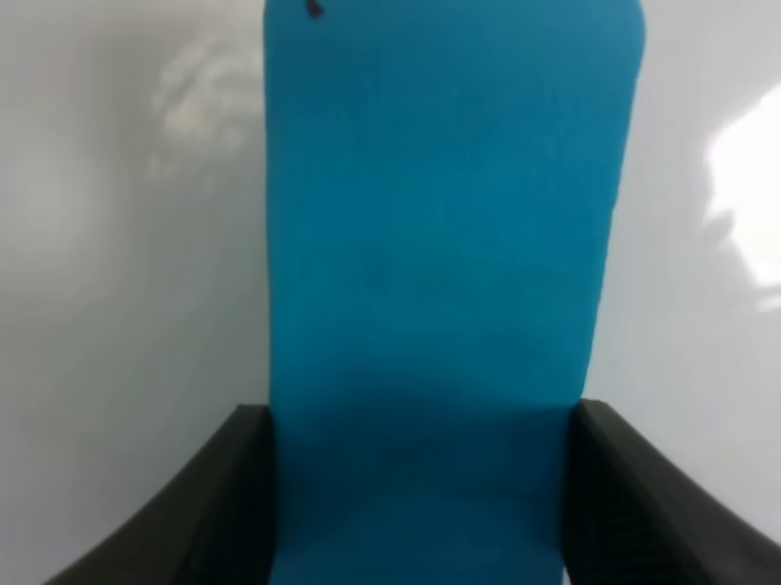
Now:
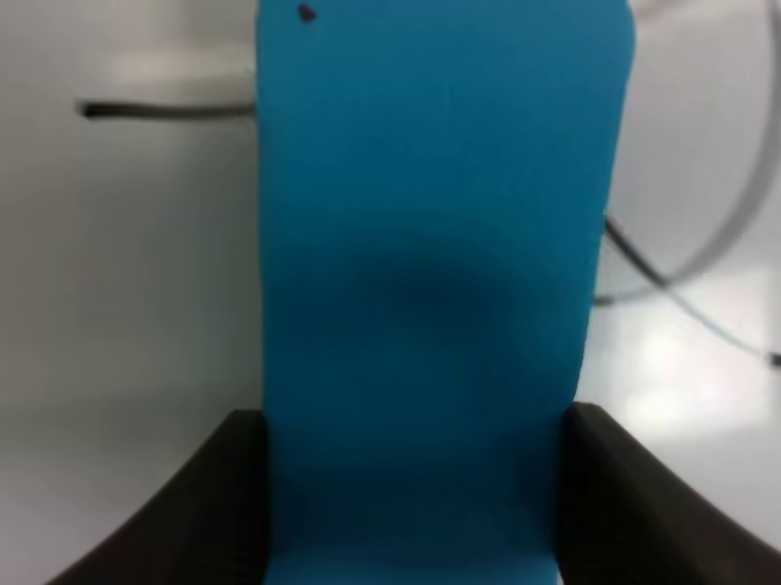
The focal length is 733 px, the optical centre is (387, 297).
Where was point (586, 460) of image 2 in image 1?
on the gripper
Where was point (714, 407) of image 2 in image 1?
out of view
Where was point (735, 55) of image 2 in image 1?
out of view
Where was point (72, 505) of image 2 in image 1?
out of view
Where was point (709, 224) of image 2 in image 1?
out of view
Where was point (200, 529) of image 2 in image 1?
on the gripper
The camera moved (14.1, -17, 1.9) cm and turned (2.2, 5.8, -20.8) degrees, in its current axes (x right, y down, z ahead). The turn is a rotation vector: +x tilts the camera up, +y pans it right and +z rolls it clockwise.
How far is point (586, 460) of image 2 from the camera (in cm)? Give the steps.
Same point in image 1: it moves with the camera, so can't triangulate
Depth ≈ 10.2 cm
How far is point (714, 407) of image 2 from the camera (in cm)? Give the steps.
Same point in image 1: out of view, so can't triangulate
Depth ≈ 14.3 cm
